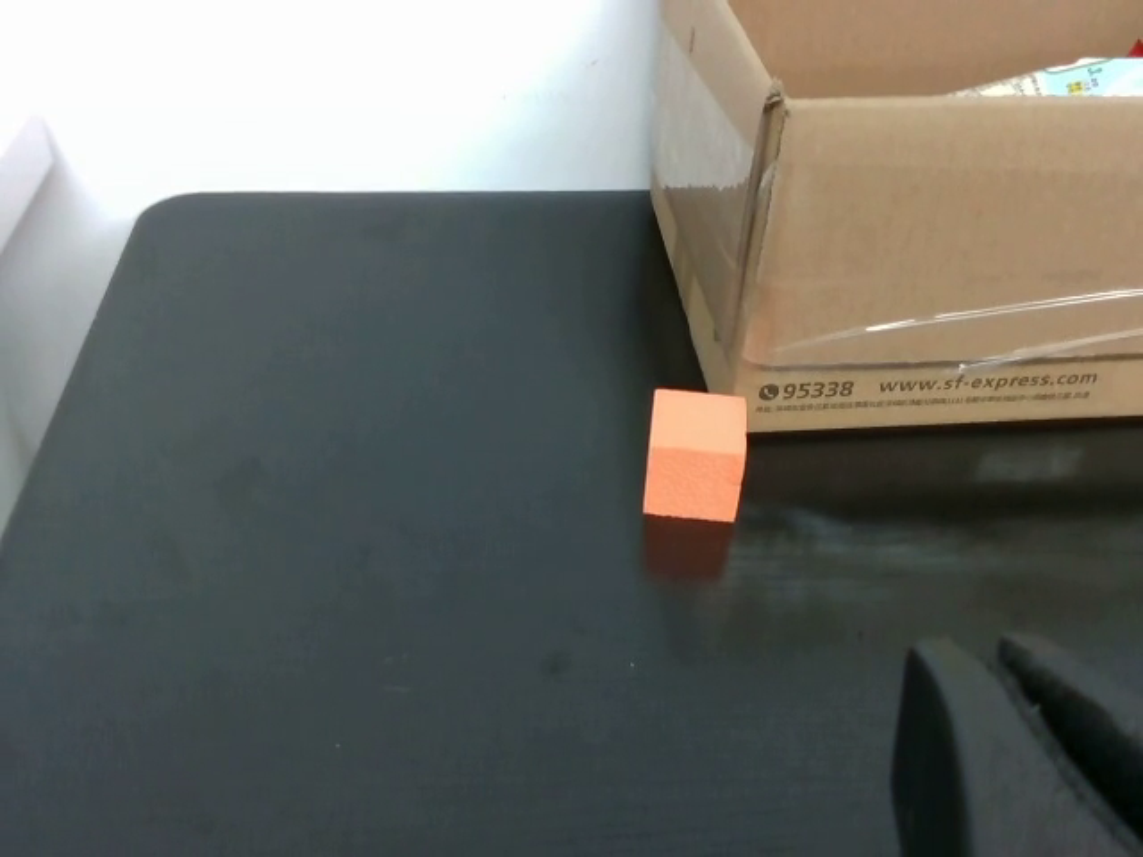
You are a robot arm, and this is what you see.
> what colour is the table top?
the table top is a dark grey, close to black.
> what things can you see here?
i can see a dark table, a small orange block, an open cardboard box with something papery inside, a pale wall and the dark gripper tips.
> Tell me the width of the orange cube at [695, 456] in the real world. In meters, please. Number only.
0.037
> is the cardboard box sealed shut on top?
no, the cardboard box is open at the top.
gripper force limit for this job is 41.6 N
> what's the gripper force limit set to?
41.6 N
